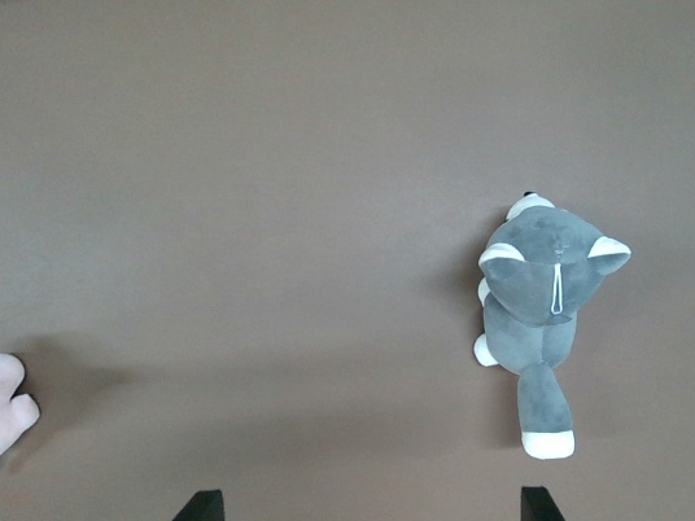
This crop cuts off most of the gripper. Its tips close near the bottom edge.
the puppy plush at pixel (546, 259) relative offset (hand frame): 6 inches right, then 3 inches up, then 12 inches forward
